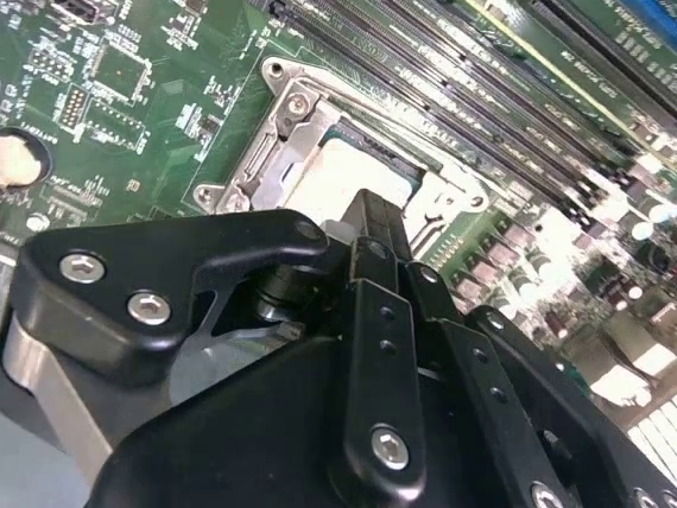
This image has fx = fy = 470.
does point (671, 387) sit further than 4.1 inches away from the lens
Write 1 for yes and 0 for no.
1
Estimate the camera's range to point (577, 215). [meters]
0.183
